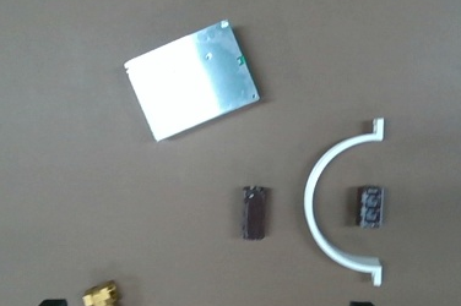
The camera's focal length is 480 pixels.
How much is the width of the metal plate @ x=191, y=81? Roughly is fine.
My estimate is 5 in.

What depth does the camera see the white curved bracket @ x=365, y=264 at? Roughly is fine.
Looks like 22 in.

Between the white curved bracket @ x=365, y=264 and the metal plate @ x=191, y=81, what's the distance? Roughly is fine.
It comes to 12 in.

